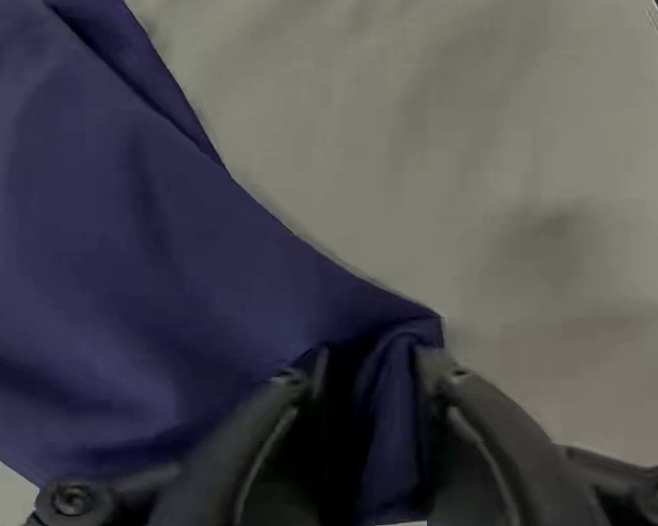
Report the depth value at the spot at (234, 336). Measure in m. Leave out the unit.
0.128
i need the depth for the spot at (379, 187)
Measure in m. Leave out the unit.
0.117
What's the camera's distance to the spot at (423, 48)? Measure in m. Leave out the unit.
0.123
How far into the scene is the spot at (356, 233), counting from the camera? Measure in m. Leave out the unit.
0.116
